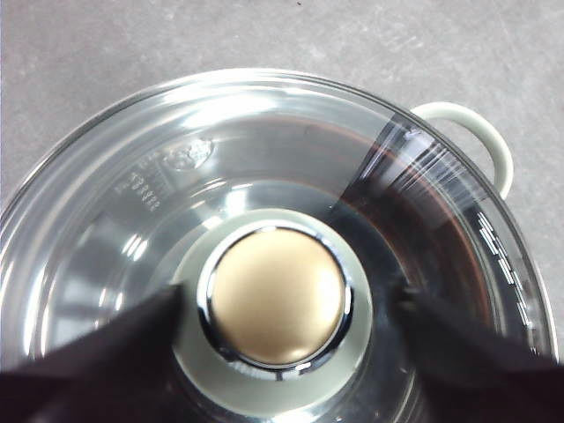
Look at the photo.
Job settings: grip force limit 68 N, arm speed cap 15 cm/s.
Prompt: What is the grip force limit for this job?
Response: The grip force limit is 68 N.

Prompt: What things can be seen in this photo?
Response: A pot with a clear lid, a round knob and a pale side handle sits on a grey surface, with dark gripper fingers in front.

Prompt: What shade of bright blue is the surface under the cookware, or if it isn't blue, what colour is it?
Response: Grey

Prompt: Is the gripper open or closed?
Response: The gripper is open, with a gap between its two dark fingers.

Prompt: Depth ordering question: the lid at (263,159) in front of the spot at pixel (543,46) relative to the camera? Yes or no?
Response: yes

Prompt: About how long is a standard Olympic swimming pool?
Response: 50 metres

